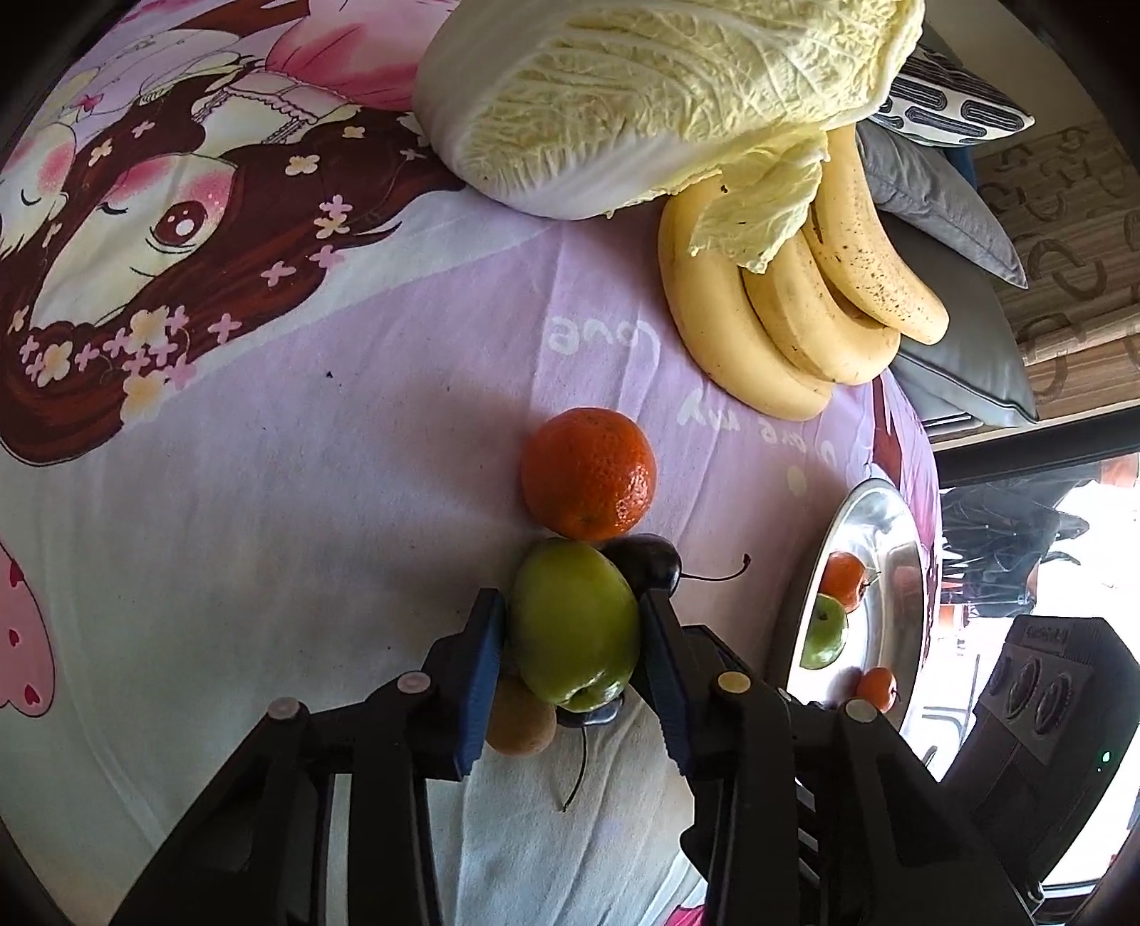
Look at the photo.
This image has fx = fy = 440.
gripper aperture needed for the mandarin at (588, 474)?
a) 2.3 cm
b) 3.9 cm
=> b) 3.9 cm
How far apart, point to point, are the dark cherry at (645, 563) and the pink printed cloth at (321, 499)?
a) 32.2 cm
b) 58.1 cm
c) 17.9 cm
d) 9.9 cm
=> d) 9.9 cm
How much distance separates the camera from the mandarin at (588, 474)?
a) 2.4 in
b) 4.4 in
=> b) 4.4 in
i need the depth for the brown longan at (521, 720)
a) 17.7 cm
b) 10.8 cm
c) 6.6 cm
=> b) 10.8 cm
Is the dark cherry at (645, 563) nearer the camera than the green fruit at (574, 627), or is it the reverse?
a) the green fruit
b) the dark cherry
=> a) the green fruit
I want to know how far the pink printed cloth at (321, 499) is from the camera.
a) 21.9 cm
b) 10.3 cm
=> b) 10.3 cm
